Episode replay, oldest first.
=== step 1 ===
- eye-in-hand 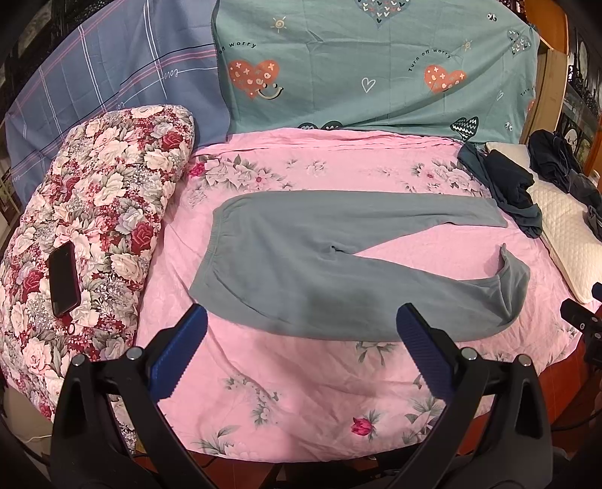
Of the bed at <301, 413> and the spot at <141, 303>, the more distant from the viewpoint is the spot at <141, 303>.
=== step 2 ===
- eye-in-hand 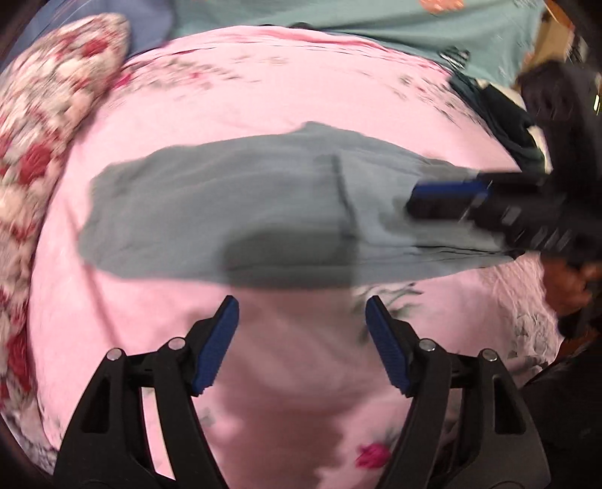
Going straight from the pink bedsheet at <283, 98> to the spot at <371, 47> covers 14.5 inches.
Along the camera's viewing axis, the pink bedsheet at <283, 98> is 11.2 inches out.
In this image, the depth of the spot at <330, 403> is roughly 5.1 inches.
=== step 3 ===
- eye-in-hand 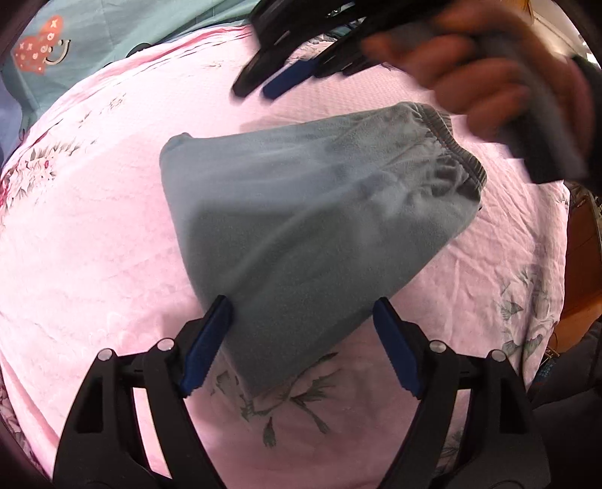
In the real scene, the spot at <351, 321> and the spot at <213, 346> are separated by 2.9 inches, point to point.
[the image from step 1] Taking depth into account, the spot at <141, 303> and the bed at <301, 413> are 13.6 inches apart.
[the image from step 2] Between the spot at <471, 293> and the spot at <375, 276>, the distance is 4.4 inches.
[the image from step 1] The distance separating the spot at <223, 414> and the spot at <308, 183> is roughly 19.3 inches.
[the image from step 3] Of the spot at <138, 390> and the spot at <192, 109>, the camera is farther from the spot at <192, 109>.
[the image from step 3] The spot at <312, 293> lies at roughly 4.8 inches from the camera.
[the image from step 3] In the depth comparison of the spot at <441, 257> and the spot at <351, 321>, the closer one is the spot at <351, 321>.
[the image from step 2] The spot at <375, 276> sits 7.0 inches from the camera.
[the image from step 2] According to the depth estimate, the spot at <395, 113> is 12.1 inches from the camera.
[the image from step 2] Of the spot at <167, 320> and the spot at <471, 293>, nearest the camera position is the spot at <167, 320>.
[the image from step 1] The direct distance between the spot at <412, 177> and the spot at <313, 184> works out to 10.4 inches.
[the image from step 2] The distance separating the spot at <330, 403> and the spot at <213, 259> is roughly 5.3 inches.
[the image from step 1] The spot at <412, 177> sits 21.4 inches from the camera.
